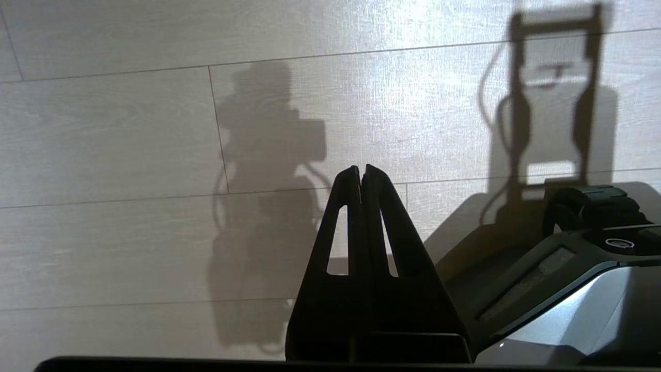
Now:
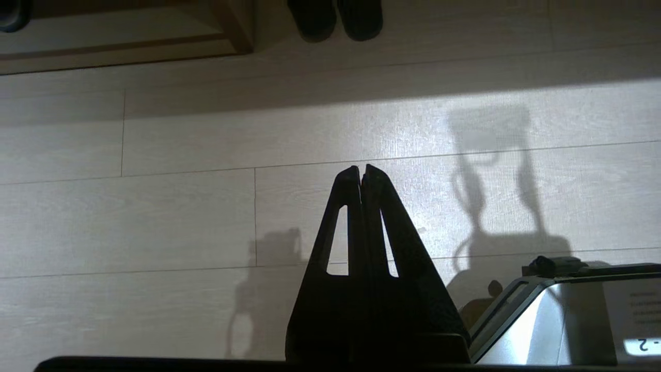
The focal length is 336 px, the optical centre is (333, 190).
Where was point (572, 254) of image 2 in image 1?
[611, 175]
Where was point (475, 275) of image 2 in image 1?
[489, 199]
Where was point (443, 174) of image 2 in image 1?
[467, 73]
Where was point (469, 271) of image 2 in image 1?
[482, 195]
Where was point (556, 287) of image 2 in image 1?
[620, 270]
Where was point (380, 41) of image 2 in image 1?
out of view
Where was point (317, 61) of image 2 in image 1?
out of view
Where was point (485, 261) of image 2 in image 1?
[504, 183]
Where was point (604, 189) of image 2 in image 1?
out of view
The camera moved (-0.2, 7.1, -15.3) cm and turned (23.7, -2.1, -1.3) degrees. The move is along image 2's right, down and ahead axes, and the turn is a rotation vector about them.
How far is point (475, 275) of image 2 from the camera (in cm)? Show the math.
Same point in image 1: (489, 199)
Lens distortion: small
Without the rotation = (489, 199) rotated by (-23.7, 2.1, 1.3) degrees = (520, 354)
Shift in y = 354 − 275 = 79 px
Pixels from centre = 354 − 190 = 164 px
Depth = (focal length × move down − pixels from centre × move ahead) ÷ shift = (336 × 7.1 − 164 × (-15.3)) ÷ 79 = (2385.6 − (-2509.2)) ÷ 79 = 4894.8 ÷ 79 = 62.0 cm
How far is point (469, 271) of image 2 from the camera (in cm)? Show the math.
Same point in image 1: (482, 195)
Lens distortion: small
Without the rotation = (482, 195) rotated by (-23.7, 2.1, 1.3) degrees = (512, 349)
Shift in y = 349 − 271 = 78 px
Pixels from centre = 349 − 190 = 159 px
Depth = (focal length × move down − pixels from centre × move ahead) ÷ shift = (336 × 7.1 − 159 × (-15.3)) ÷ 78 = (2385.6 − (-2432.7)) ÷ 78 = 4818.3 ÷ 78 = 61.8 cm
